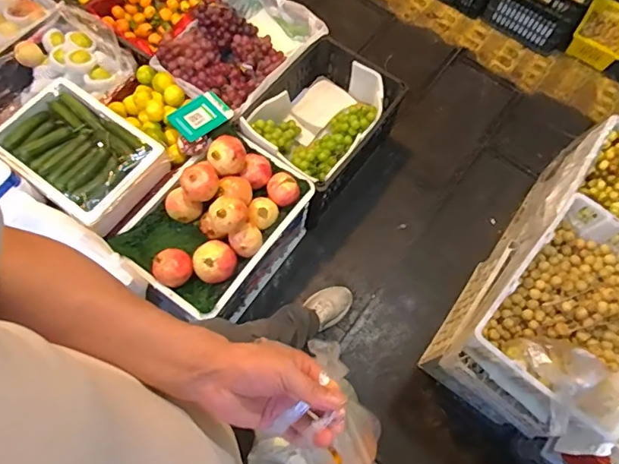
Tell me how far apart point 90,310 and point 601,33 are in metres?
2.344

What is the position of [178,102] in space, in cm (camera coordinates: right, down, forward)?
(-40.0, -39.5, 147.3)

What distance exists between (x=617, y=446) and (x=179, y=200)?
115.9 cm

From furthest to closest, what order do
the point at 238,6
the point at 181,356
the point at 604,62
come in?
the point at 604,62 → the point at 238,6 → the point at 181,356

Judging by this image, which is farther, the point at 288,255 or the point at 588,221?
the point at 288,255

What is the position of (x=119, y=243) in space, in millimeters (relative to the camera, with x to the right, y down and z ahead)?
(-519, 31, 1320)

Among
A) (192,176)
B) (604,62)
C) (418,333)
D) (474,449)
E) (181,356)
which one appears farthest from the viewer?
(604,62)

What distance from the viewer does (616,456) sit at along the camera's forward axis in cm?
101.6

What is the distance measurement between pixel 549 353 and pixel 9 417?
3.609 ft

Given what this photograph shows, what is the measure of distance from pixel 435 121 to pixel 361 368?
0.973 metres

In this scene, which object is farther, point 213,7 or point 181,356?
point 213,7

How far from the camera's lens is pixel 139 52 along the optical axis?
63.95 inches

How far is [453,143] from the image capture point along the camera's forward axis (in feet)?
5.994

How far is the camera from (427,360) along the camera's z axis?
1.465m

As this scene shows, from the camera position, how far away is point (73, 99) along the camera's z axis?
1.417 m

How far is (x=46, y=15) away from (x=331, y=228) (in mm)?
1186

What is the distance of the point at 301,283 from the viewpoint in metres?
1.581

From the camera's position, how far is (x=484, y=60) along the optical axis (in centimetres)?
202.8

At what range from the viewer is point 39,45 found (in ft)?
5.226

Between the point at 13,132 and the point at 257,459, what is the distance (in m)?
1.155

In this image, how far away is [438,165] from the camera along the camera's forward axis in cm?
178.7

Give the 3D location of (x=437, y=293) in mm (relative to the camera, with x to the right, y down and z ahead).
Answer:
(426, 205, 1616)

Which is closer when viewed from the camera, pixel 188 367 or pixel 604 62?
pixel 188 367
